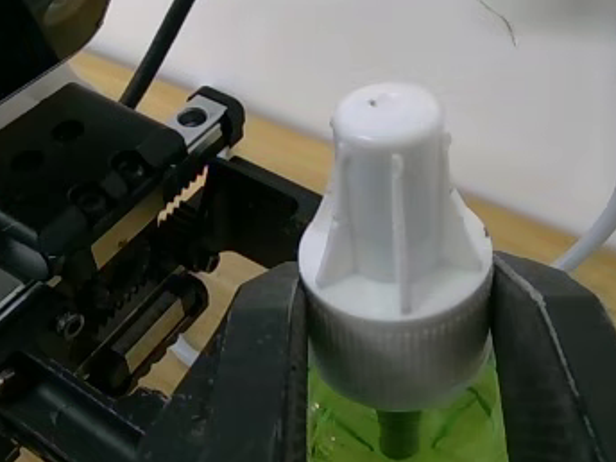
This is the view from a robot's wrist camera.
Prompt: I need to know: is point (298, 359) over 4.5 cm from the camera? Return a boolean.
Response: true

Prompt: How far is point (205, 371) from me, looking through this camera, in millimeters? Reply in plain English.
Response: Point (205, 371) has a depth from the camera of 73 mm.

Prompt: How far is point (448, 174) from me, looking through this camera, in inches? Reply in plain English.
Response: The range from the camera to point (448, 174) is 3.3 in.

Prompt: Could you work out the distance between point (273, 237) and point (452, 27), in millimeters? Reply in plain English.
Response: Straight-line distance, point (273, 237) to point (452, 27): 181 mm.

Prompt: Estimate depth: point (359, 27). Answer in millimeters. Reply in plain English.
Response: Point (359, 27) sits 335 mm from the camera.

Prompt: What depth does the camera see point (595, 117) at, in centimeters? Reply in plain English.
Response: Along the camera's viewing axis, point (595, 117) is 28.1 cm out.

